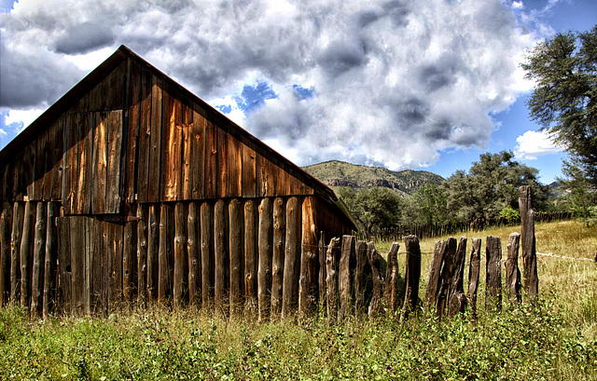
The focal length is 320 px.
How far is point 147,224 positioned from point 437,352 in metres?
5.55

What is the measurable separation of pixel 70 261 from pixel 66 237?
0.52 meters

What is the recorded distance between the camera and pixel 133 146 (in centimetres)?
653

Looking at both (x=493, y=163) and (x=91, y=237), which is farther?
(x=493, y=163)

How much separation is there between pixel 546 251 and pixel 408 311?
9.75 meters

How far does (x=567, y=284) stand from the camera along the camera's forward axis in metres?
6.10

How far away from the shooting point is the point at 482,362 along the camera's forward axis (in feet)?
9.58

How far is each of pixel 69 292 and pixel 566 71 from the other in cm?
2805

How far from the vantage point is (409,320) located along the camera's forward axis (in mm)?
4609

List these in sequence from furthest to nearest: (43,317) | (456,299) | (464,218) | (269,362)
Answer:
(464,218) → (43,317) → (456,299) → (269,362)

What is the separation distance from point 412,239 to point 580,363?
221 cm

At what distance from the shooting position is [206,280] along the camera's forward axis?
6012mm

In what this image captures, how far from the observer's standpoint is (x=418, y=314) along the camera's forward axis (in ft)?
16.3

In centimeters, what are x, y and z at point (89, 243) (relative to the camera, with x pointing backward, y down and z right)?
(-661, 110, -434)

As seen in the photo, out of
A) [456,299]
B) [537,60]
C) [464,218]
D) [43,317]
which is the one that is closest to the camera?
[456,299]

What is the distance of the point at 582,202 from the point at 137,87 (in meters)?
25.5

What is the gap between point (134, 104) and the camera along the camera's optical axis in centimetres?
659

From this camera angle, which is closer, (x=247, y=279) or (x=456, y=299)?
(x=456, y=299)

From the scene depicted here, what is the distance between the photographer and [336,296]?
5273 millimetres

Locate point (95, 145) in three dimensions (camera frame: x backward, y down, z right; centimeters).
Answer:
(-670, -94, -427)

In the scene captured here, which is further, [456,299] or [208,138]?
[208,138]

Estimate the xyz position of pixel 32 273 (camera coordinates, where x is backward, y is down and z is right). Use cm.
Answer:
(-704, 184, -589)

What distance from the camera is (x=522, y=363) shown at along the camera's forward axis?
3.45 meters
